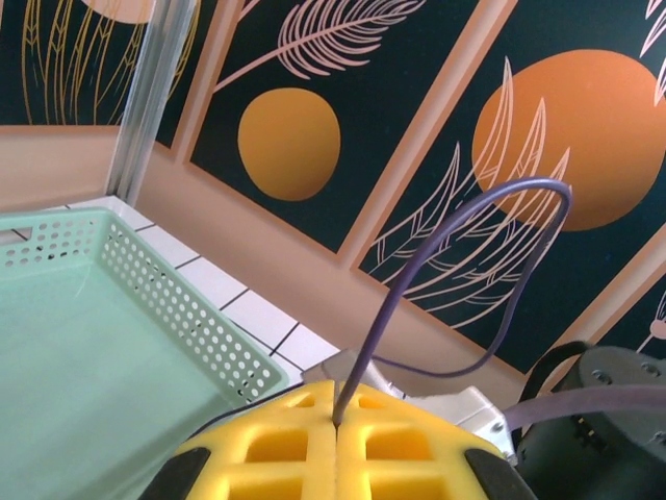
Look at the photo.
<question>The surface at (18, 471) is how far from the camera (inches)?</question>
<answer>I'd say 12.7 in.</answer>
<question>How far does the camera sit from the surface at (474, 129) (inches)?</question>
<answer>Around 22.2 in.</answer>
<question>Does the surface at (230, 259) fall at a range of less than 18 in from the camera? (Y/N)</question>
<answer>N</answer>
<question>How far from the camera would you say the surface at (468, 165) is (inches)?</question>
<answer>About 22.8 in from the camera.</answer>
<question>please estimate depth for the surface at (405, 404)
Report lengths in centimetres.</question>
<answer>It's about 7.9 cm away.</answer>
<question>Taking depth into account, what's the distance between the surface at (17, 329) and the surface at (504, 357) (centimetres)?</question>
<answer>Estimated: 63.8 cm.</answer>
